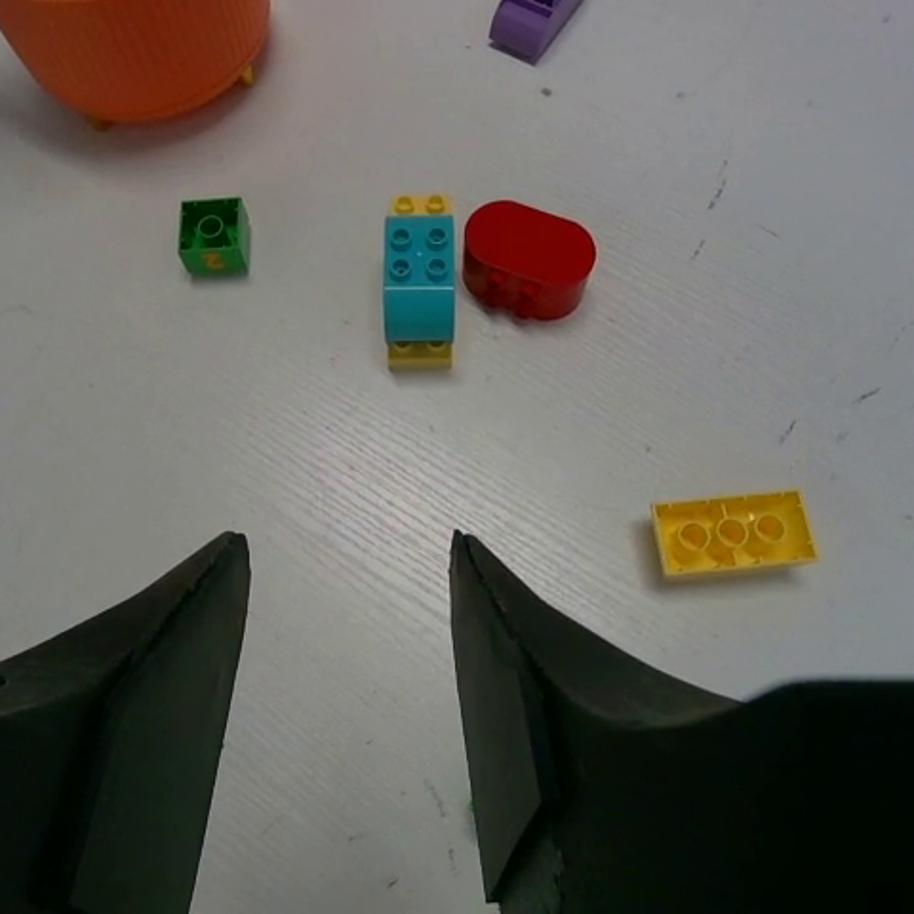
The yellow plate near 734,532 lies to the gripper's right.
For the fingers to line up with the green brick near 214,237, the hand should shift 8 centimeters to the left.
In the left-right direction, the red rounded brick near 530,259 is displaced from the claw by 8 centimeters to the right.
